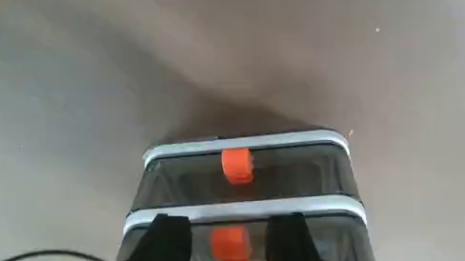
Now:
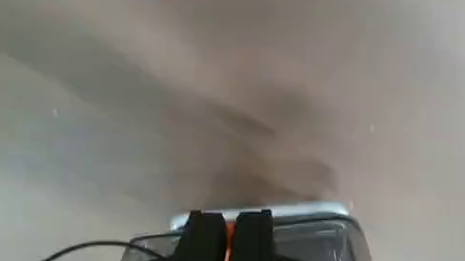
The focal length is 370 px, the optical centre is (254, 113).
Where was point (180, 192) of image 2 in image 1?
[152, 119]
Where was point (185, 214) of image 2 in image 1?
[159, 146]
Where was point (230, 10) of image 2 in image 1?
out of view
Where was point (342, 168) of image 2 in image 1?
[341, 85]
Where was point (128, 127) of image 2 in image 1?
[81, 32]
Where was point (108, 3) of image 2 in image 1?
out of view
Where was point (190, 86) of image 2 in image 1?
out of view
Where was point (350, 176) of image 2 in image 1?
[350, 96]
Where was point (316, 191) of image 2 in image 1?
[310, 116]
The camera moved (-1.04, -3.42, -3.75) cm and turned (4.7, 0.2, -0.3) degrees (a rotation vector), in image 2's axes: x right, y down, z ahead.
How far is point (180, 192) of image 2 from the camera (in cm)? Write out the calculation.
Same point in image 1: (152, 119)
Lens distortion: small
With the camera's turn undone = (152, 119) rotated by (-4.7, -0.2, 0.3) degrees = (150, 149)
Parallax in y = 149 − 192 = -43 px
Pixels from centre = 149 − 113 = 36 px
Depth = (focal length × move down − pixels from centre × move ahead) ÷ parallax = (370 × (-3.42) − 36 × (-3.75)) ÷ (-43) = (-1265.4 − (-135)) ÷ (-43) = -1130.4 ÷ (-43) = 26.3 cm
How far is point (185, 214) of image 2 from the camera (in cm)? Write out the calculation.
Same point in image 1: (159, 146)
Lens distortion: small
With the camera's turn undone = (159, 146) rotated by (-4.7, -0.2, 0.3) degrees = (156, 176)
Parallax in y = 176 − 214 = -38 px
Pixels from centre = 176 − 113 = 63 px
Depth = (focal length × move down − pixels from centre × move ahead) ÷ parallax = (370 × (-3.42) − 63 × (-3.75)) ÷ (-38) = (-1265.4 − (-236.25)) ÷ (-38) = -1029.15 ÷ (-38) = 27.1 cm
